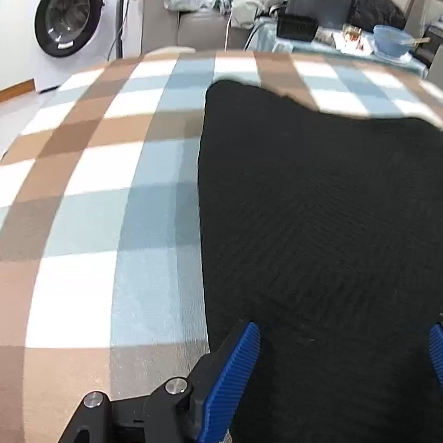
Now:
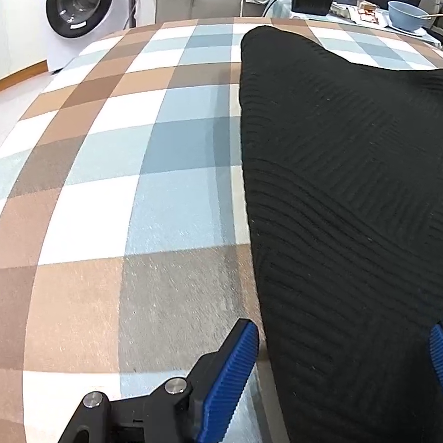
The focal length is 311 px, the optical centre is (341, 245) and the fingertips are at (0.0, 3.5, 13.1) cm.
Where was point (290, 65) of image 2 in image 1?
[251, 123]
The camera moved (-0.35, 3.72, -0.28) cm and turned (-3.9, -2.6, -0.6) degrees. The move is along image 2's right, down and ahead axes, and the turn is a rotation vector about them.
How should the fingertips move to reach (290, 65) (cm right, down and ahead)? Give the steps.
Match in image 1: (251, 123)
Lens distortion: too large to triangulate
Estimated depth ≈ 22.7 cm
Right of the camera ≈ -4.4 cm
Down from the camera ≈ -15.1 cm
From the fingertips = (right, down, depth) - fingertips = (-4.4, -15.1, 22.7) - (0.0, 3.5, 13.1) = (-4.4, -18.6, 9.6) cm
Would closing now pinch that exact spot? no
